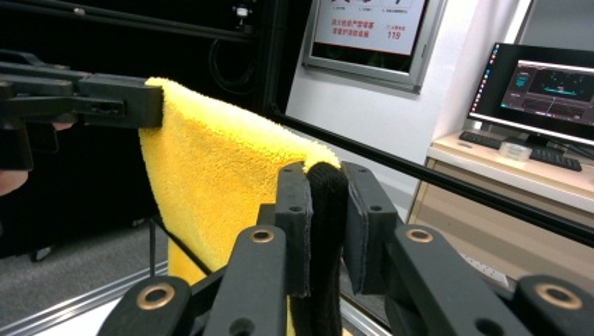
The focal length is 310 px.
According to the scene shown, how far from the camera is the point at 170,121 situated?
0.174 m

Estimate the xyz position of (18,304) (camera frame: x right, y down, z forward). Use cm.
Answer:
(-104.0, 51.0, 113.7)

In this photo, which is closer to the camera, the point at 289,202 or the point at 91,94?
the point at 289,202

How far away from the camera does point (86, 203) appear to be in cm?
133.3

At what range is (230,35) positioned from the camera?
4.095 ft

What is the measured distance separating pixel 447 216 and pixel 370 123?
519 millimetres

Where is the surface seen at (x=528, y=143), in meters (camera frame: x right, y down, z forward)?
(1.071, -0.117, 1.385)

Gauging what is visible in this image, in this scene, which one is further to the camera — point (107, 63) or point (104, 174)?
point (104, 174)

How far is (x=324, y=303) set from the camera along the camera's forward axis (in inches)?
3.67

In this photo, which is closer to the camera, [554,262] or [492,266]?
[554,262]

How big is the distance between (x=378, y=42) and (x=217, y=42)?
69.0 cm

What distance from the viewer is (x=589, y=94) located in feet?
3.914

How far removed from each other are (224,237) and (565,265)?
133.8 cm

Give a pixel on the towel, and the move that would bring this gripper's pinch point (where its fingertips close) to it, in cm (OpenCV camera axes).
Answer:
[209, 168], offset (-5.5, -0.8, 5.0)

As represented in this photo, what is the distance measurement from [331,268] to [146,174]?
156.9cm

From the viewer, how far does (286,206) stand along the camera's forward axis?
7.7 cm

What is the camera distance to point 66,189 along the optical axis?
1.249 metres

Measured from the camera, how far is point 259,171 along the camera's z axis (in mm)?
131
